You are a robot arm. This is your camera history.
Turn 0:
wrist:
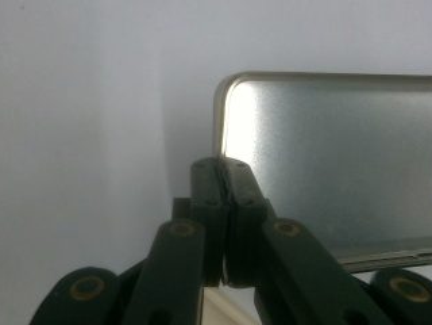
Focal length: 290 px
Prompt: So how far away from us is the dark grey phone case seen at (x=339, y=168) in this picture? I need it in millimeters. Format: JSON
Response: {"answer_mm": 107}

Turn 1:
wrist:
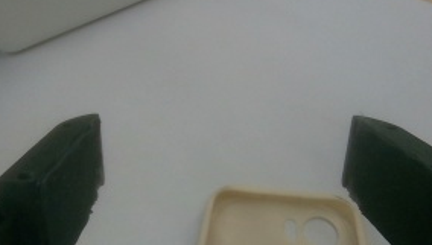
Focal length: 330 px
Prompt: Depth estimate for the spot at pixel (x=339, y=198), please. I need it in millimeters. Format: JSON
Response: {"answer_mm": 188}

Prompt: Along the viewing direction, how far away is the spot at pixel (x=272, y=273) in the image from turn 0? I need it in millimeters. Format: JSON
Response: {"answer_mm": 67}

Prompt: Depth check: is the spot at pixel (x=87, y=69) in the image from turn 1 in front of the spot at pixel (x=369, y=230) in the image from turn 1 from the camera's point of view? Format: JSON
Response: {"answer": false}

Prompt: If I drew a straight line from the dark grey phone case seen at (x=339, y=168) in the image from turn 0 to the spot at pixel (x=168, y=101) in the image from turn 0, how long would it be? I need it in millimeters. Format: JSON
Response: {"answer_mm": 82}

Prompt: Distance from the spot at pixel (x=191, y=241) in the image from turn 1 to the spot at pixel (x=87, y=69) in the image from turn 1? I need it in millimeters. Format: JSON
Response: {"answer_mm": 184}

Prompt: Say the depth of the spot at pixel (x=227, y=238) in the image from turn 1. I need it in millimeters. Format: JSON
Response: {"answer_mm": 183}

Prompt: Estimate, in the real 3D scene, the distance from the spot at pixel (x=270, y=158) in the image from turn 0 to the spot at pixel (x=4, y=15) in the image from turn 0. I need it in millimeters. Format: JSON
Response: {"answer_mm": 133}

